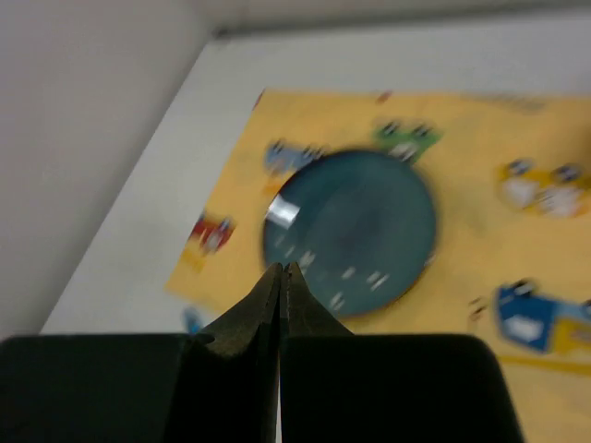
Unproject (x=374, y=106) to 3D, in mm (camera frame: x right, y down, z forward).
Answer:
(100, -153, 474)

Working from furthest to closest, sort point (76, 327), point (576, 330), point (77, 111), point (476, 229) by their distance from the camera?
point (77, 111) → point (76, 327) → point (476, 229) → point (576, 330)

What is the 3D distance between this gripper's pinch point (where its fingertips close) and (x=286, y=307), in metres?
0.05

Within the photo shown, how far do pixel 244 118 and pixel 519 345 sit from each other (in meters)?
0.47

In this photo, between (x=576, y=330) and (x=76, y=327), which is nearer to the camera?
(x=576, y=330)

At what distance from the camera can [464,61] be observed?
0.44 metres

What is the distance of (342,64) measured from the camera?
1.746 ft

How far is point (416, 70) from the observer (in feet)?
1.54

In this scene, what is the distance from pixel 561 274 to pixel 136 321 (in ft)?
1.67

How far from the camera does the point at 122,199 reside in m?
0.64

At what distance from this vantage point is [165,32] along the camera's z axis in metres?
0.70

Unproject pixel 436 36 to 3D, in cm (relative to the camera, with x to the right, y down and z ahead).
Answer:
(18.4, -24.9, 47.8)

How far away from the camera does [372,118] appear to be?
46.8cm

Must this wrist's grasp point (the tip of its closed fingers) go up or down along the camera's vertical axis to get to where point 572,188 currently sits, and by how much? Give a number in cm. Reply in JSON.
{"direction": "up", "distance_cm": 5.2}

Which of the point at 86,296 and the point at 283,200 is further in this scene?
the point at 86,296

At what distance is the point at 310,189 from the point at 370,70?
0.20m

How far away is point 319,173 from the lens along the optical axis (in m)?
0.45

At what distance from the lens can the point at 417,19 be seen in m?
0.51

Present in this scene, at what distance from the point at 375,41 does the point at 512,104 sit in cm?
22.3

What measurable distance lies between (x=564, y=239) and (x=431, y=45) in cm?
29.9

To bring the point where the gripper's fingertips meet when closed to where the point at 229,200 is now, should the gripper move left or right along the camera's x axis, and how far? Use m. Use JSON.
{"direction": "left", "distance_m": 0.092}

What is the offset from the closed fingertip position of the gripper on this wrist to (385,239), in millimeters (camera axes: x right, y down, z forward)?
(99, -3, 241)

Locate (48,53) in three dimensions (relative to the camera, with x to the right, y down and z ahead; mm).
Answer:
(-385, -265, 558)

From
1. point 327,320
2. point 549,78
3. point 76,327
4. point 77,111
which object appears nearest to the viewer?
point 327,320

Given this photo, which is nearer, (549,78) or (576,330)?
(576,330)

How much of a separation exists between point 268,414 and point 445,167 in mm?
385

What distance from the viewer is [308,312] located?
0.09 m
